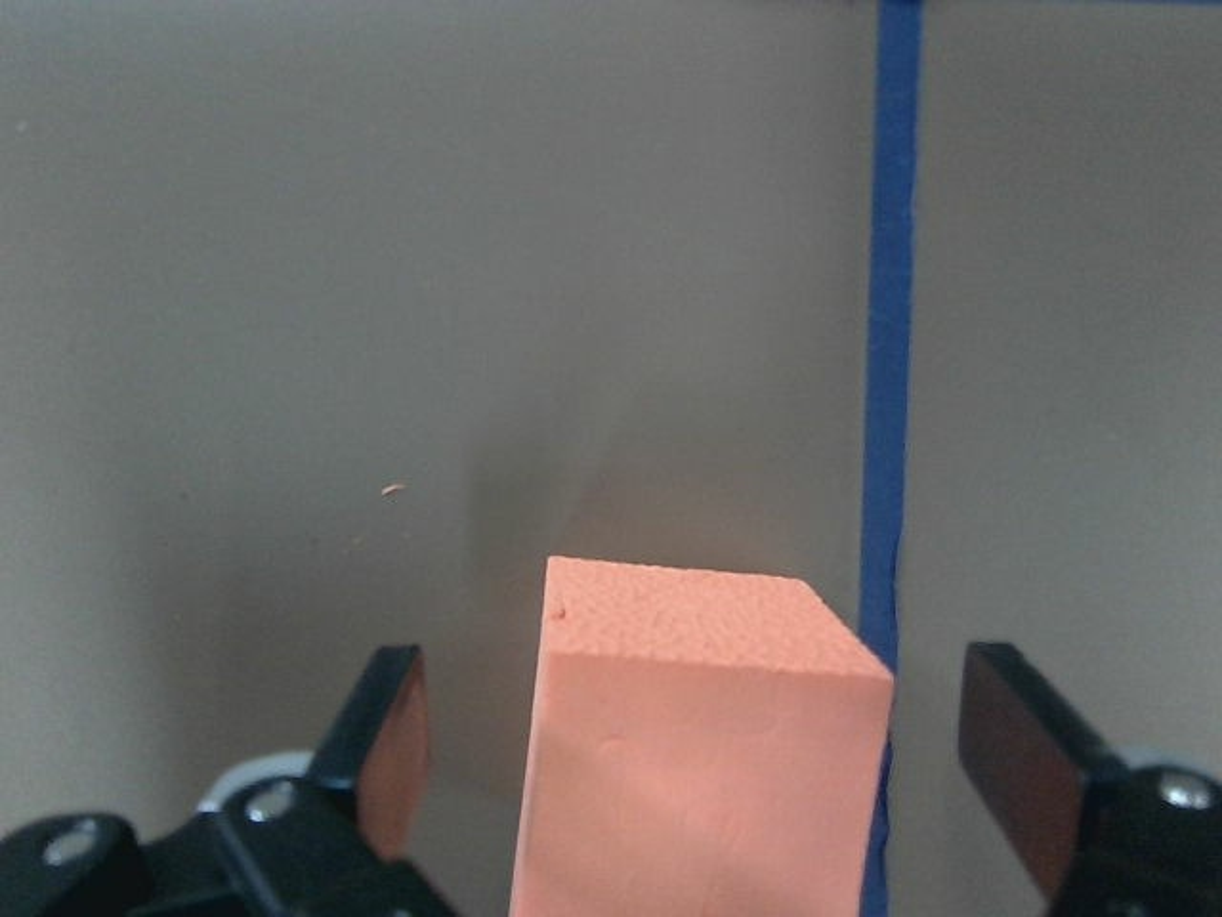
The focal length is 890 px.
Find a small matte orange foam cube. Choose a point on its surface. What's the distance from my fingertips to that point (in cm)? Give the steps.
Where the fingertips would meet: pixel (690, 672), depth: about 15.9 cm
Small matte orange foam cube: pixel (711, 721), depth: about 14.8 cm
Ahead = object depth - fingertip depth = 14.8 - 15.9 = -1.1 cm
Right of the fingertips: about 0.3 cm
Down from the fingertips: about 0.5 cm
Distance = sqrt(ahead^2 + right^2 + down^2) = sqrt((-1.1)^2 + 0.3^2 + 0.5^2) = 1.2 cm
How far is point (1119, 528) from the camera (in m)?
0.212
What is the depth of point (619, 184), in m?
0.193
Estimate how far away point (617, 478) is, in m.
0.201
